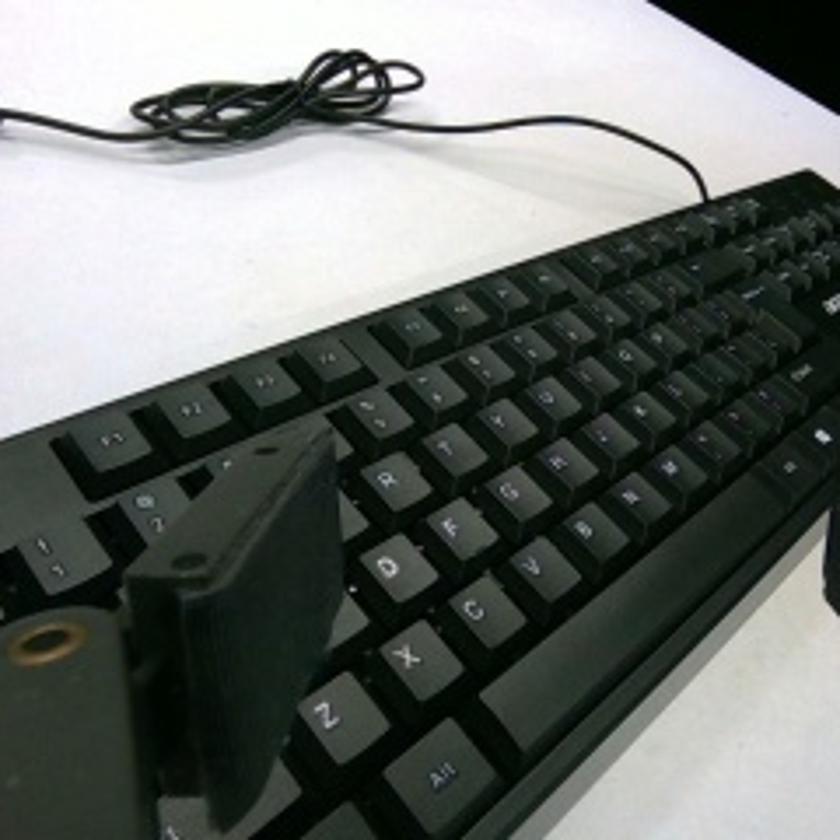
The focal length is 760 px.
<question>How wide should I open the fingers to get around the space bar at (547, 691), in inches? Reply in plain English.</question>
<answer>The physical width of the space bar at (547, 691) comes out to 0.6 inches.</answer>
